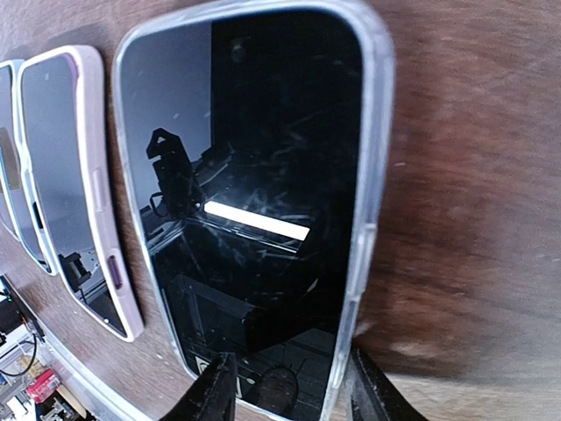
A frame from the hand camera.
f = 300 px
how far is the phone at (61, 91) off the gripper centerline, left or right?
8.8 centimeters to the left
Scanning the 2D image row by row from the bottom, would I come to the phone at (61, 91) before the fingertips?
no
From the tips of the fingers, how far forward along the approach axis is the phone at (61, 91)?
3.4 centimeters
